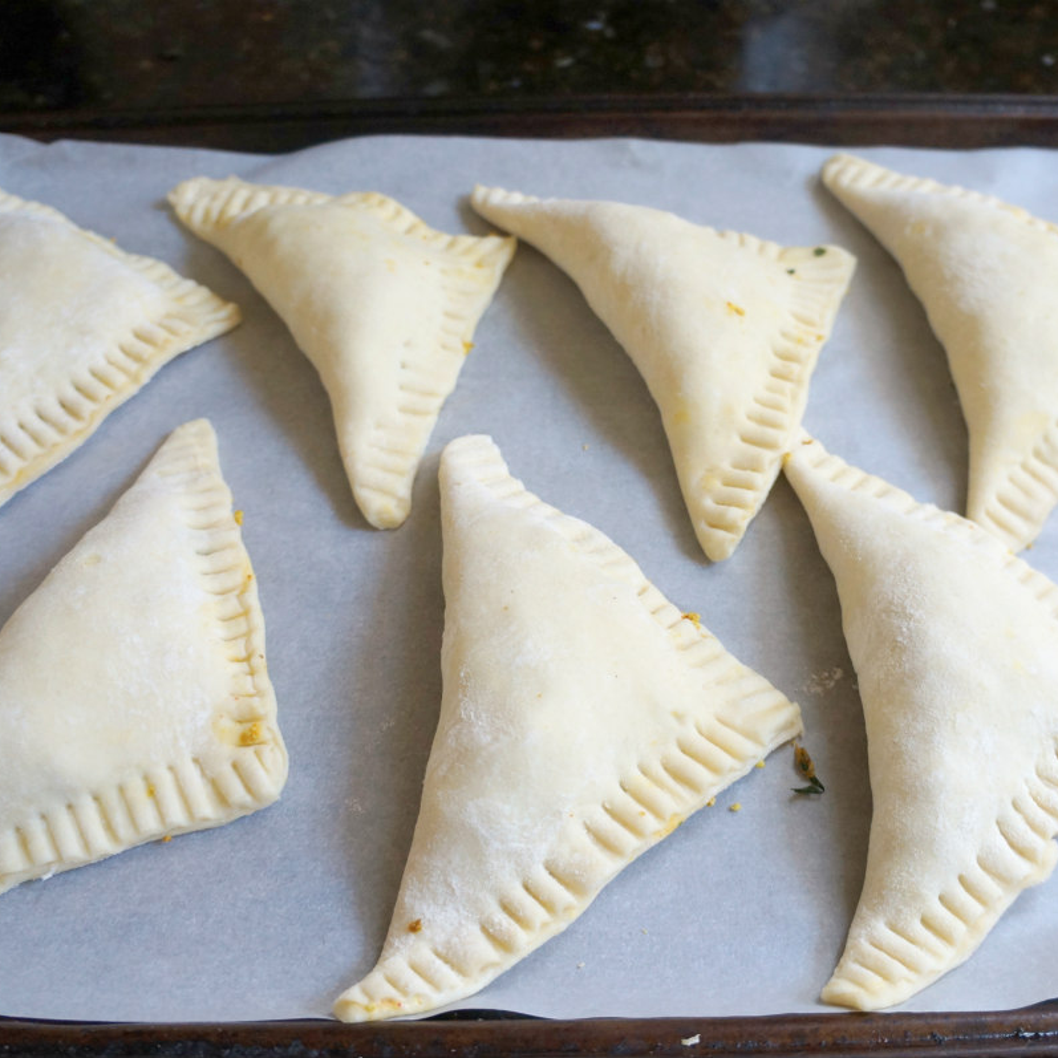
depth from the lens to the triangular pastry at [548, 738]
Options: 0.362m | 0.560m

0.362m

